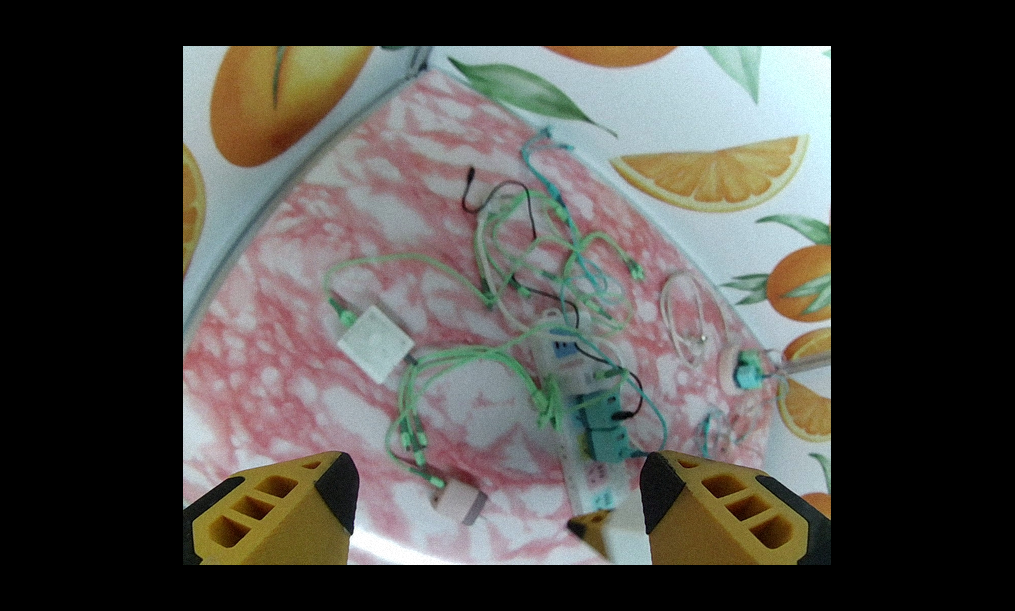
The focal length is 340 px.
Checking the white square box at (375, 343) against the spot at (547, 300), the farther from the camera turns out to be the spot at (547, 300).
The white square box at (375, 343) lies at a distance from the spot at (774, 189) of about 62.7 cm.
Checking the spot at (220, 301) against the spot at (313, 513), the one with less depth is the spot at (313, 513).
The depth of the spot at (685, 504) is 6.4 cm.
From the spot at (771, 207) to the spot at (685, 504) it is 60.3 cm.
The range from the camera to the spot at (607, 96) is 42.9 cm.
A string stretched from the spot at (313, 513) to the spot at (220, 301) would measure 32.5 cm.
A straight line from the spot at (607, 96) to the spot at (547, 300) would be 33.3 cm long.
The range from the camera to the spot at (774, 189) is 39.2 cm.
